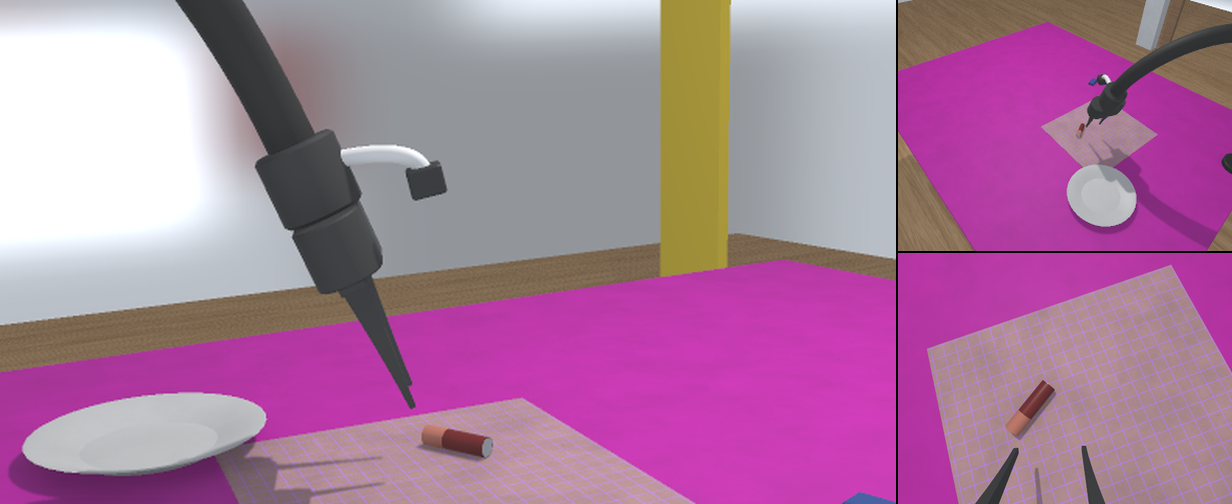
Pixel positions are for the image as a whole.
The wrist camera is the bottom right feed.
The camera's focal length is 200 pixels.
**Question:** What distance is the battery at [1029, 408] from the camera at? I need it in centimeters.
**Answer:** 21.4 centimeters

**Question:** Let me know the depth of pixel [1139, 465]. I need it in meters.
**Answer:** 0.212 meters

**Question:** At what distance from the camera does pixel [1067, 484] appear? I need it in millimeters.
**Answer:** 212 millimeters

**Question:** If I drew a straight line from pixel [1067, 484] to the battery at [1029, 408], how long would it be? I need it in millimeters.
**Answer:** 92 millimeters

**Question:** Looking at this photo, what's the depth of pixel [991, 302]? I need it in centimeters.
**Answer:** 26.6 centimeters

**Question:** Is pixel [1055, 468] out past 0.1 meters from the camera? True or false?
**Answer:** True

